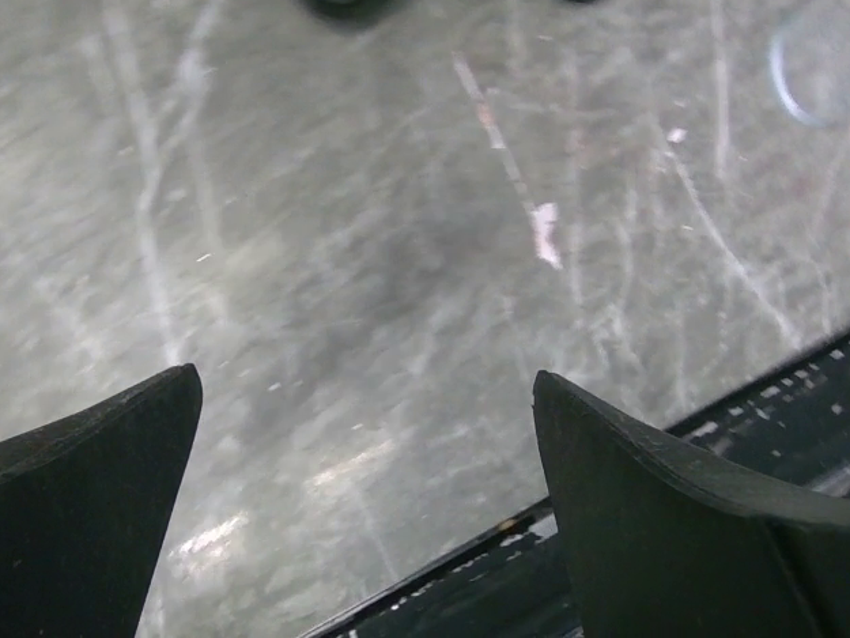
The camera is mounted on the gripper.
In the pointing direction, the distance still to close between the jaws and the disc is 0.201m.
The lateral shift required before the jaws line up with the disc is 0.226m right.
